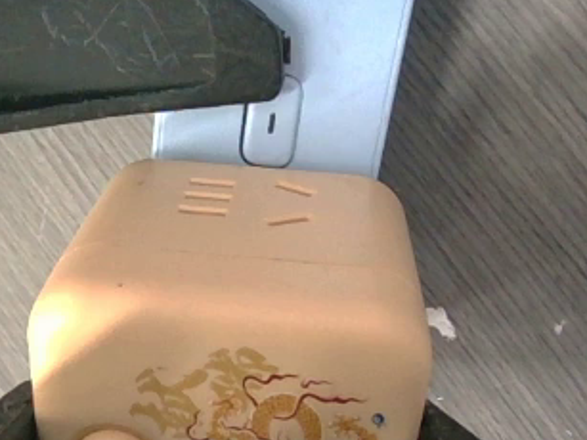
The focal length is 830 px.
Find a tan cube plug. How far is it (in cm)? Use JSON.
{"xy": [232, 349], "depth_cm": 10.9}
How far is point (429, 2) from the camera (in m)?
0.163
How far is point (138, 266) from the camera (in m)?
0.113
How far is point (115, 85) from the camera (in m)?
0.145
